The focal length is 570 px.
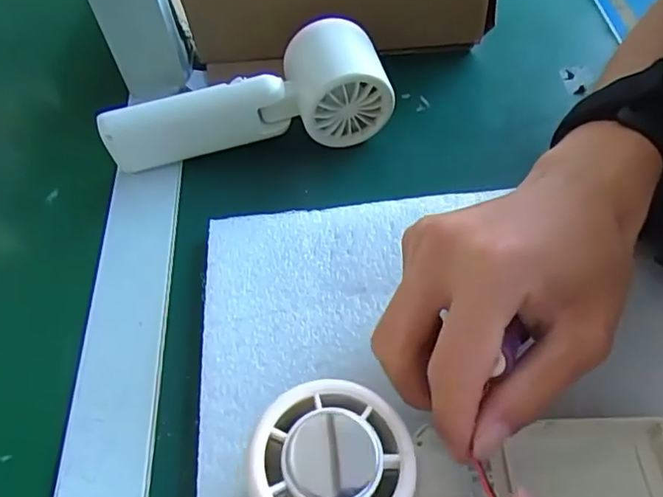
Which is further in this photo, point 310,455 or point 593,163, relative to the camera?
point 593,163

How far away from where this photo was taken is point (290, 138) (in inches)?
13.87

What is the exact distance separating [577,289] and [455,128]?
0.617 feet

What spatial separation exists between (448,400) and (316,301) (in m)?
0.104

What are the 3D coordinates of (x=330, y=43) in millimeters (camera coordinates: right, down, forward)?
(0, -122, 341)

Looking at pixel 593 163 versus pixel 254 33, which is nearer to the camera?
pixel 593 163

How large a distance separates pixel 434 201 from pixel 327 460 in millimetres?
164

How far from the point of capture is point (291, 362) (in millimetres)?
265

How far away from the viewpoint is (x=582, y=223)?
7.87 inches

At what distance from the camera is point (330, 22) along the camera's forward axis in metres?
0.334

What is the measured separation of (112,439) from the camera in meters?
0.258

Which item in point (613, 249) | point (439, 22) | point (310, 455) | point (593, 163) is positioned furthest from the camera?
point (439, 22)

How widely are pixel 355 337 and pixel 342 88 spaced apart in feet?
0.458

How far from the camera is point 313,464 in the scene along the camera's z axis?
7.28 inches

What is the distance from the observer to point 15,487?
0.611 metres

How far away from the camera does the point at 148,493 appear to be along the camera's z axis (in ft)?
0.797

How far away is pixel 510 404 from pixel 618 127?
138 millimetres

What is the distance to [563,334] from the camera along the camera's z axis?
19.7 cm

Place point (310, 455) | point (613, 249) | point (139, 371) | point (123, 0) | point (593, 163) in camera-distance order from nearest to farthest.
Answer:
point (310, 455) < point (613, 249) < point (593, 163) < point (139, 371) < point (123, 0)

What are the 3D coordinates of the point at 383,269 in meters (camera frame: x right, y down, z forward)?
(0.027, 0.011, 0.289)

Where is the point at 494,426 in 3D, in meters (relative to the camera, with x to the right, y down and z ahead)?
(0.055, 0.060, 0.193)

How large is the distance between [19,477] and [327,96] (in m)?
0.553
